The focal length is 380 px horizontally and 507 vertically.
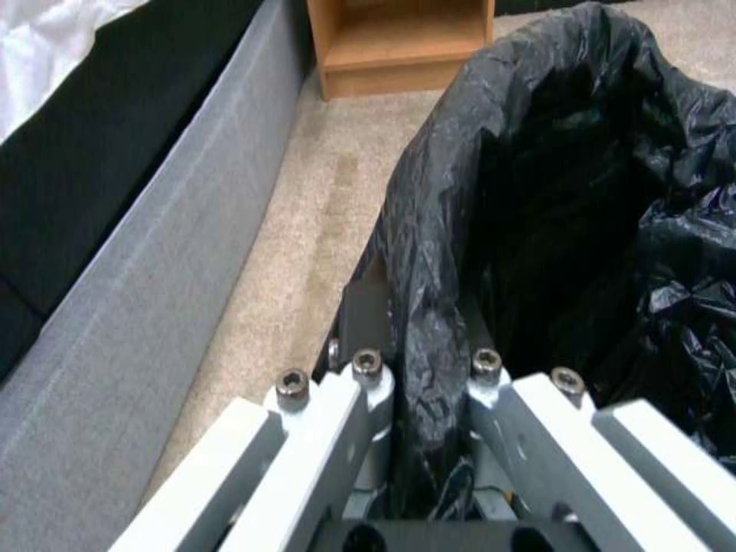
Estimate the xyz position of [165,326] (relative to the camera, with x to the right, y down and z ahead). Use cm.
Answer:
(-25.5, 4.9, 46.8)

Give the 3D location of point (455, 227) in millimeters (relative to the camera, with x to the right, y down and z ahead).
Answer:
(25, -10, 107)

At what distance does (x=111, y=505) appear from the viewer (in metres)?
0.402

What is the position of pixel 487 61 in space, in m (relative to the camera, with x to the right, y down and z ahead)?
(0.041, -0.055, 0.127)

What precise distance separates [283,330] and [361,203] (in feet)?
0.798

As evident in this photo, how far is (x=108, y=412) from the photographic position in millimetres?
392

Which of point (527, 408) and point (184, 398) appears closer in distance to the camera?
point (527, 408)

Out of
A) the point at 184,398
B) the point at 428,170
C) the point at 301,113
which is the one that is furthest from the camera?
the point at 301,113

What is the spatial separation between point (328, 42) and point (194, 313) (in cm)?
63.6

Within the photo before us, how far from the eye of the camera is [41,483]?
330 mm

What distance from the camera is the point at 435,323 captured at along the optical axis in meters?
0.096

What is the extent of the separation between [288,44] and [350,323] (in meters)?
0.884

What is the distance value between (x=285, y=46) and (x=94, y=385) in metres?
0.668

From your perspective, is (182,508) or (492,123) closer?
(182,508)

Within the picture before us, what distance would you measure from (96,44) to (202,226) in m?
0.196

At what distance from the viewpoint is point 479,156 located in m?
0.116

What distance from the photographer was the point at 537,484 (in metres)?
0.076

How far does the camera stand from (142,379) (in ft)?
1.426

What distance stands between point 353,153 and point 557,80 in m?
0.683

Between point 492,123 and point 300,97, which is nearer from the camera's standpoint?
point 492,123

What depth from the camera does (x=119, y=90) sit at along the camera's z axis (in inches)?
17.22

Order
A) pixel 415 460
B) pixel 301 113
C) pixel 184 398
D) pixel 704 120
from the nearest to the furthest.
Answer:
1. pixel 415 460
2. pixel 704 120
3. pixel 184 398
4. pixel 301 113

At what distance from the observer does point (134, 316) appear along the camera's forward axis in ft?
1.379
